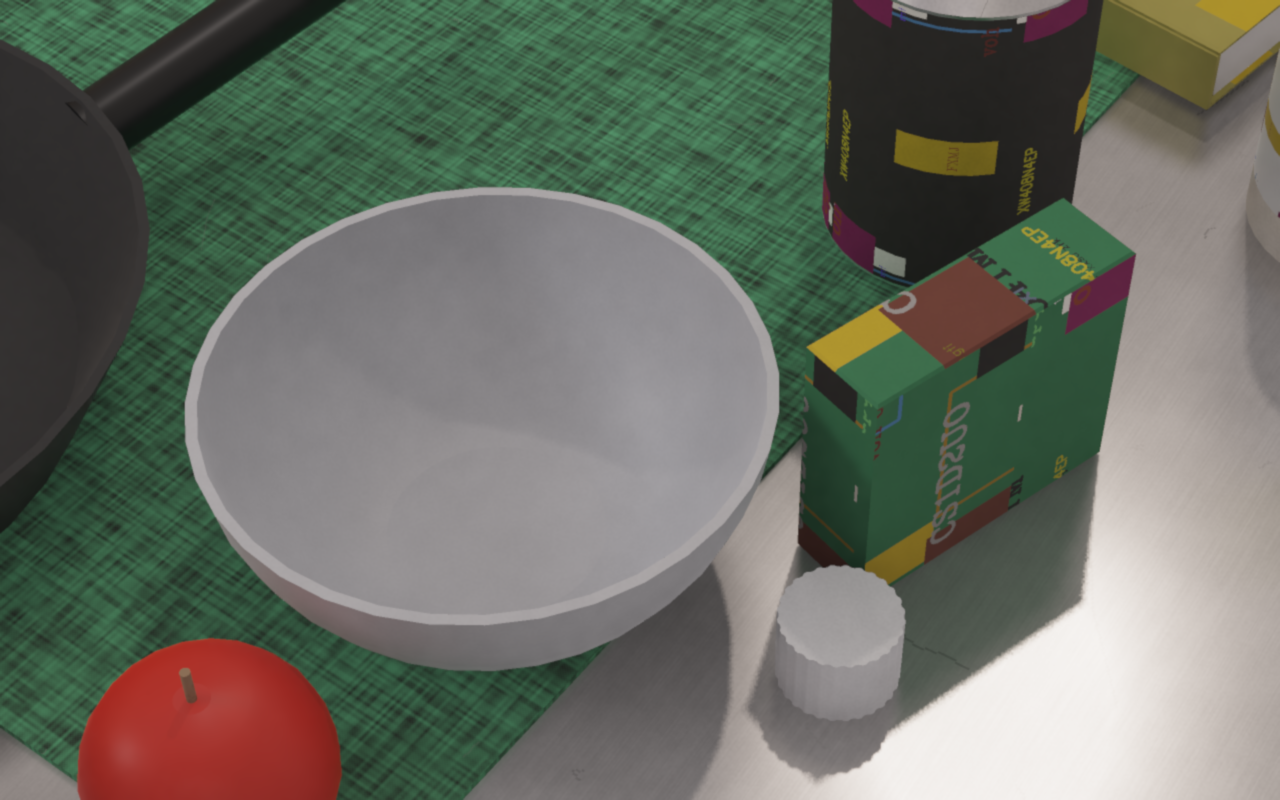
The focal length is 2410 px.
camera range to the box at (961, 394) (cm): 59.6
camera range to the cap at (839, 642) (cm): 59.6
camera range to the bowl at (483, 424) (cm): 66.7
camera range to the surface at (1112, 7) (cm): 76.4
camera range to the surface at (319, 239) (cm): 64.0
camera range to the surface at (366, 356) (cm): 66.0
